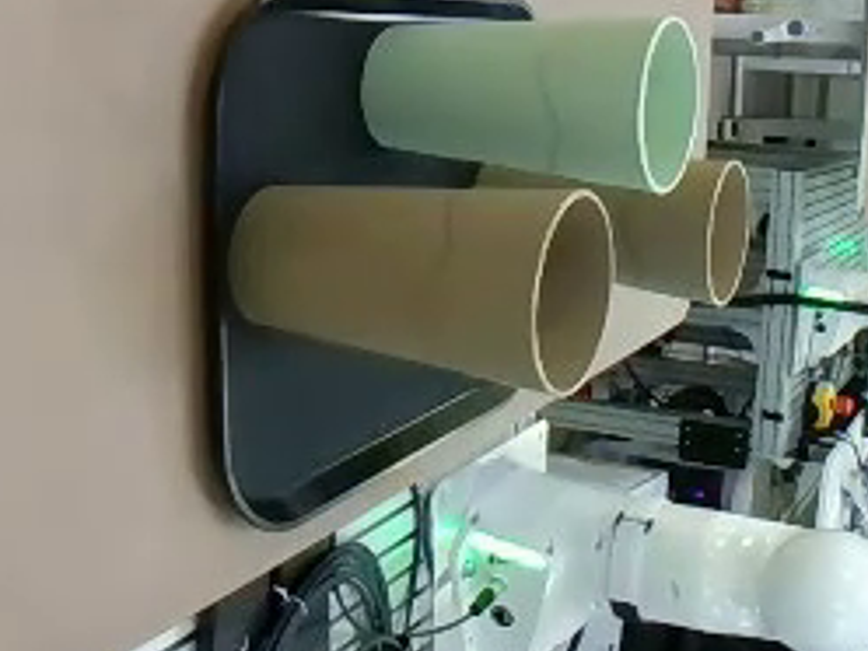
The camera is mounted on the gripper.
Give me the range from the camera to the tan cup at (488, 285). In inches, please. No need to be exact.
Estimated at 20 in.

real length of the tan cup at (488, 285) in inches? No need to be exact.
Roughly 7 in.

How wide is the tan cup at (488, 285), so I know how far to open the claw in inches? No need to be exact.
Looks like 3 in.

